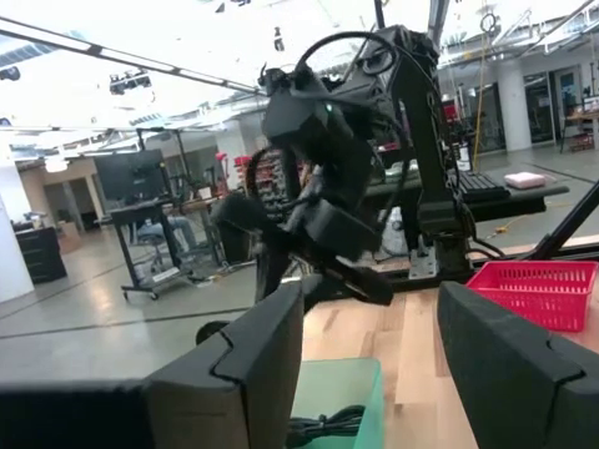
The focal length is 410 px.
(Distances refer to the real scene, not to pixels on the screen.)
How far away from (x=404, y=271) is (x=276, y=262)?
1.976 feet

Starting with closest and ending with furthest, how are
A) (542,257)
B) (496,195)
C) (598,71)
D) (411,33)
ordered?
(411,33)
(542,257)
(496,195)
(598,71)

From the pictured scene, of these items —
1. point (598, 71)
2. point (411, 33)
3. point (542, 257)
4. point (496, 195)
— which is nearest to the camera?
point (411, 33)

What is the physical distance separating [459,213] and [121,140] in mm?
5680

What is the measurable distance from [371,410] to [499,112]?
5335 mm

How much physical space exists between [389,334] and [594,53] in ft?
18.89

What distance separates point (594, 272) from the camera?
22.85 inches

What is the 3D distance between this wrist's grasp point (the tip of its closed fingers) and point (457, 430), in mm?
402

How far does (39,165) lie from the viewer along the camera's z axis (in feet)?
18.62

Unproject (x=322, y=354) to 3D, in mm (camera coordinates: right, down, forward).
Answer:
(40, 217, 670)

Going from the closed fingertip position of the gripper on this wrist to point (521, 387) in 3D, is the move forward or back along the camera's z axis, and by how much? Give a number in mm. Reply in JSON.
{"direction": "back", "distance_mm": 44}

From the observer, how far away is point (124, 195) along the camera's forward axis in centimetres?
419.8

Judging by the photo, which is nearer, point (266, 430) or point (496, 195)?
point (266, 430)

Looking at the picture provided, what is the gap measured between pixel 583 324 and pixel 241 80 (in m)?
5.40

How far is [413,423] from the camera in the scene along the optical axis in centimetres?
44.9

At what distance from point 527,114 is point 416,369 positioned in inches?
208.35

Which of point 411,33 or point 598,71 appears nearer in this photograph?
point 411,33

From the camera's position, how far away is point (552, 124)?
15.728 ft

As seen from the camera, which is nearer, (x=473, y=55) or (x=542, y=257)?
(x=542, y=257)

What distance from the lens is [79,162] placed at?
18.802 ft

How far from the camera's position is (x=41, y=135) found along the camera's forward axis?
18.245 feet

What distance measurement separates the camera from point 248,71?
5.30m

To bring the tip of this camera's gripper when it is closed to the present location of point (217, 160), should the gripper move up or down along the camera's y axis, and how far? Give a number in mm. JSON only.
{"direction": "up", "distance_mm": 840}

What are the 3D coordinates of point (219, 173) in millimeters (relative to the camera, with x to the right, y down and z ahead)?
(-1010, -643, 5271)

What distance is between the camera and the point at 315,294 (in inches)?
16.06

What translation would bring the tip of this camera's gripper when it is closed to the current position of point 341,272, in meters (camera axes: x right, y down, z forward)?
(0.020, 0.025, 0.271)

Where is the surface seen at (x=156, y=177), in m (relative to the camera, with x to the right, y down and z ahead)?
(-1.475, -0.487, 4.354)
